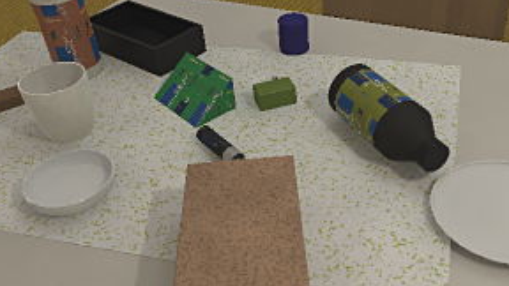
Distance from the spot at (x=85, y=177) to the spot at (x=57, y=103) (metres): 0.084 m
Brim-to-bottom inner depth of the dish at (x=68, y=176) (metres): 0.015 m
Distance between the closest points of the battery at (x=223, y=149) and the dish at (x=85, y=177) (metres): 0.091 m
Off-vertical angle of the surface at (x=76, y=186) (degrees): 90 deg
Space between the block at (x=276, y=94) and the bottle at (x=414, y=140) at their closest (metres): 0.050 m
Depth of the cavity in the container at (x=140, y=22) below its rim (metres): 0.034 m
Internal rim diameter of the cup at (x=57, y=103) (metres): 0.065 m
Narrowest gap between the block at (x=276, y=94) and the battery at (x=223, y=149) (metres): 0.067 m
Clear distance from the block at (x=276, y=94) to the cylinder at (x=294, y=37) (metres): 0.091 m
